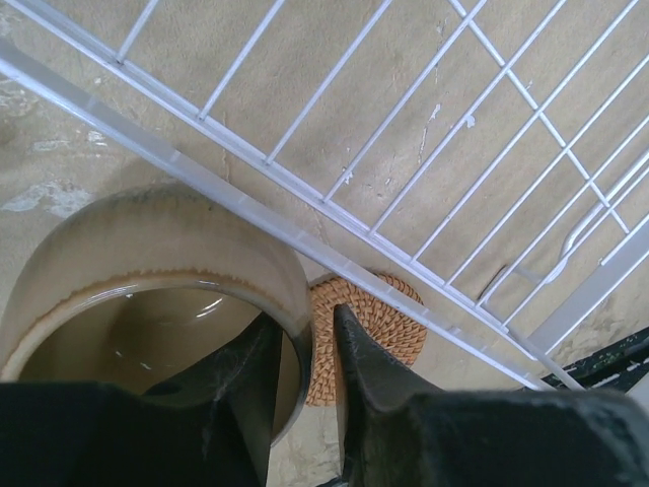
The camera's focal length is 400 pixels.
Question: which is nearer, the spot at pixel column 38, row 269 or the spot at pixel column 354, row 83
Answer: the spot at pixel column 38, row 269

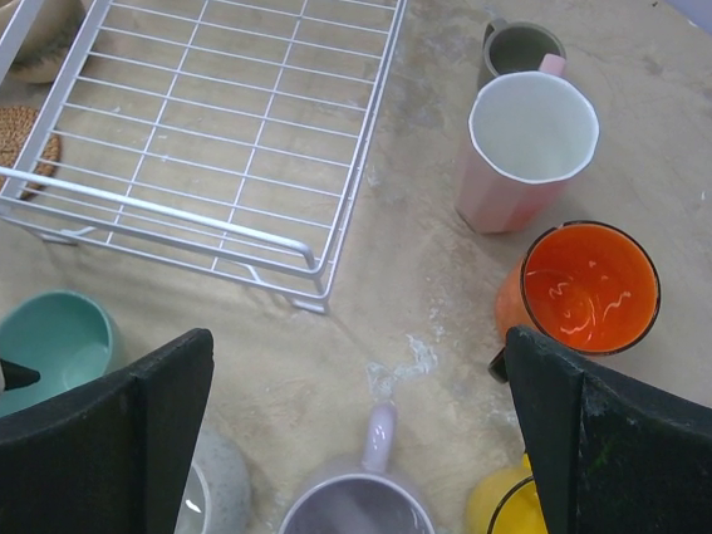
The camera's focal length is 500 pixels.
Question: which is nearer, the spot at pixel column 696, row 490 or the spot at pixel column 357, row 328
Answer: the spot at pixel column 696, row 490

